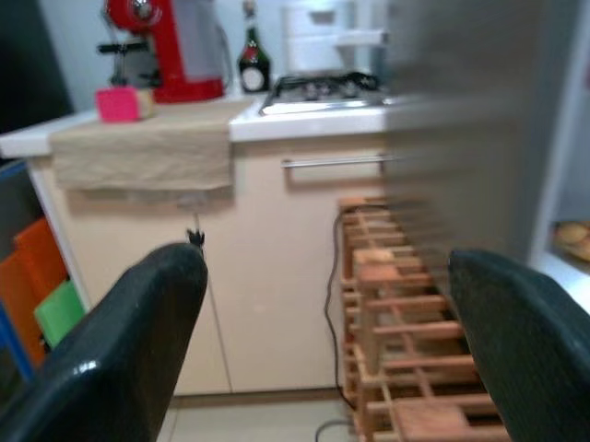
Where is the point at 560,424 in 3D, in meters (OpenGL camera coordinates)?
(0.043, -0.034, -0.061)

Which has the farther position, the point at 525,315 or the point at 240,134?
the point at 240,134

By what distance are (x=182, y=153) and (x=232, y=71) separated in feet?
1.654

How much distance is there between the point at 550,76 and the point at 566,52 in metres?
0.015

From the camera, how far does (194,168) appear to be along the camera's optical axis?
2.240 ft

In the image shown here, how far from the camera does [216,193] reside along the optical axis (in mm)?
726

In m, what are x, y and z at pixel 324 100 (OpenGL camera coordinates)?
(0.051, 0.238, -0.741)

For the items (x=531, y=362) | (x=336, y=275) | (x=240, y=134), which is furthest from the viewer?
(x=336, y=275)

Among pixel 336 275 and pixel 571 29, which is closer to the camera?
pixel 571 29

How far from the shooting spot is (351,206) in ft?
2.319

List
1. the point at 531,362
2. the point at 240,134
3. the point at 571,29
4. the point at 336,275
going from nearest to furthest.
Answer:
the point at 531,362 < the point at 571,29 < the point at 240,134 < the point at 336,275

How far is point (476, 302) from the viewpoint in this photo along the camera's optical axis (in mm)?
88

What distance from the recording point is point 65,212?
0.739 meters

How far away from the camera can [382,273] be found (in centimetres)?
49.5

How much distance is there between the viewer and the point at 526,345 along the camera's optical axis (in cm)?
6.8

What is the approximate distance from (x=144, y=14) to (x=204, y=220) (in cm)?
51.8

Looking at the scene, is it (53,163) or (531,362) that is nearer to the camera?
(531,362)

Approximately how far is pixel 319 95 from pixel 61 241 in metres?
0.617

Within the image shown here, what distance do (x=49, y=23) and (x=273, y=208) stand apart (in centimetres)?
85.3

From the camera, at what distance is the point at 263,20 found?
3.308 feet

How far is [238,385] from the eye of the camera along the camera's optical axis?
0.952 metres

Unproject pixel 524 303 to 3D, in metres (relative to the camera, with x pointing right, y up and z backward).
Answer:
(0.042, -0.016, -0.069)
